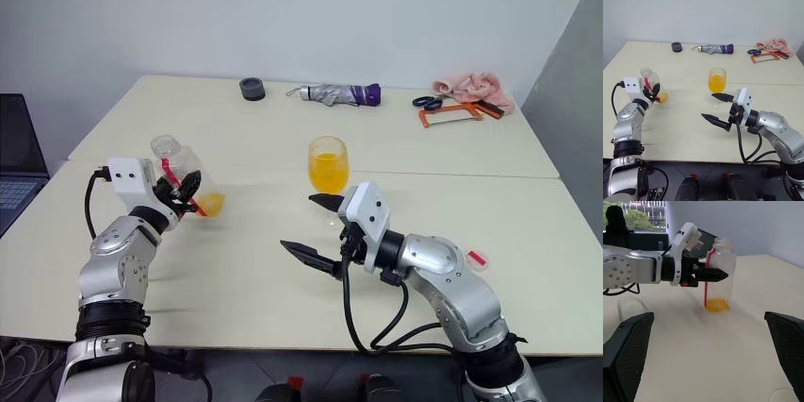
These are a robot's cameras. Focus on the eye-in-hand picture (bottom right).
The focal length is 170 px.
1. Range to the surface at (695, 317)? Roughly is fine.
Around 0.37 meters
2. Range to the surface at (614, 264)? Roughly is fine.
Around 0.26 meters
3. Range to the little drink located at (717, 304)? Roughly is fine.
Around 0.41 meters
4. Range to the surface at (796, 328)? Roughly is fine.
Around 0.08 meters
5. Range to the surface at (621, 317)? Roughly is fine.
Around 0.34 meters
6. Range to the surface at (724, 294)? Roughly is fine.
Around 0.40 meters
